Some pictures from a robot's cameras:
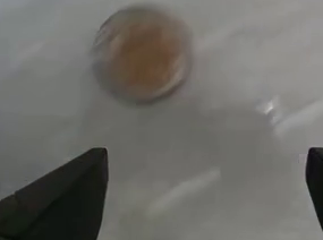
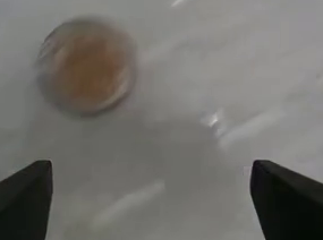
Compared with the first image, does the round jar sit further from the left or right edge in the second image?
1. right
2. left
1
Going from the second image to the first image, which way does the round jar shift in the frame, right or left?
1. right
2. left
1
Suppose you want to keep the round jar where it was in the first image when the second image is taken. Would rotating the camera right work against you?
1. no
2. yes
2
